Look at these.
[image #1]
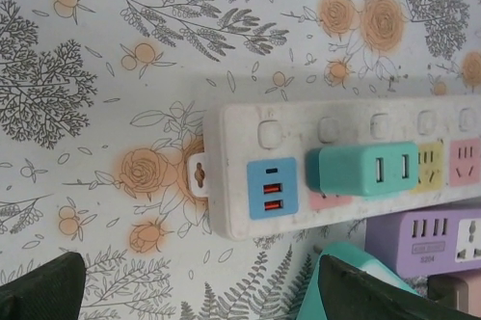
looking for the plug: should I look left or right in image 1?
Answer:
Right
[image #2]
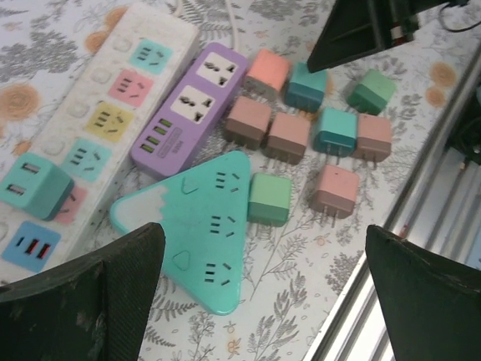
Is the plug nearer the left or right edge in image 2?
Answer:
Left
